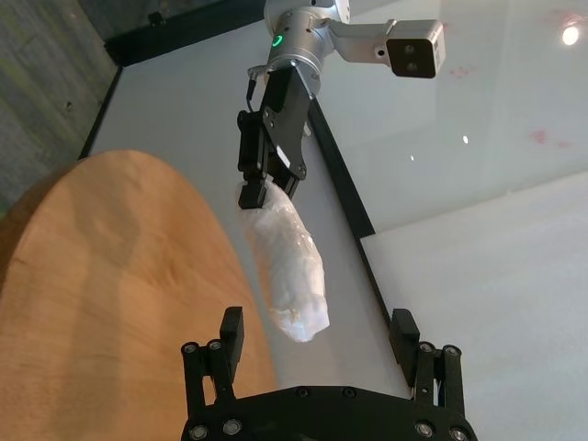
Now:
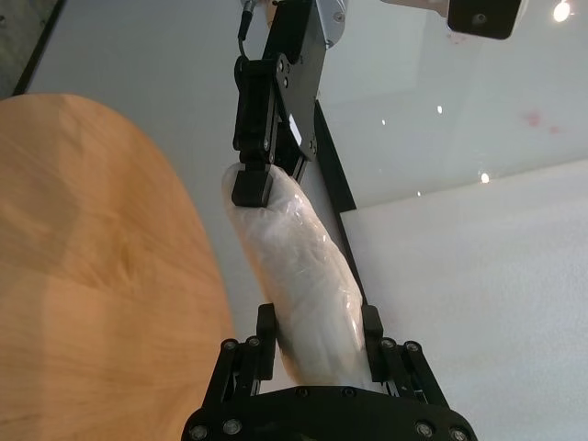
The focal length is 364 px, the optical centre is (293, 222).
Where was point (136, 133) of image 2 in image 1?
[177, 177]
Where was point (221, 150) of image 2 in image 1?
hidden
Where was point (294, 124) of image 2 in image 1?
[282, 152]
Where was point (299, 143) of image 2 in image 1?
[287, 166]
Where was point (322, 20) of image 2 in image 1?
[304, 80]
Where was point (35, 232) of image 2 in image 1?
[113, 240]
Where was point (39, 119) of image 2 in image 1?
[114, 167]
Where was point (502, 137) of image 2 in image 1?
[510, 156]
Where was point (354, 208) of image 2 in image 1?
[373, 232]
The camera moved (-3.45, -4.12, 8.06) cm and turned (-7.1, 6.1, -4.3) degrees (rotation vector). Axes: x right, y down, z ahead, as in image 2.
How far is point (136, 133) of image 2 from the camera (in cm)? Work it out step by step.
In image 1: (177, 177)
Lens distortion: small
Corrected for the turn = (177, 177) rotated by (7.1, -6.1, 4.3) degrees = (135, 117)
Parallax in y = 117 − 133 = -16 px
Pixels from centre = 117 − 222 = -105 px
Depth = (focal length × move down − pixels from centre × move ahead) ÷ parallax = (364 × (-4.12) − (-105) × 8.06) ÷ (-16) = (-1499.68 − (-846.3)) ÷ (-16) = -653.38 ÷ (-16) = 40.8 cm
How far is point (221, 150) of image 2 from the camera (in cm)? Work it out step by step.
In image 1: hidden, so can't triangulate
Depth ≈ 99.9 cm
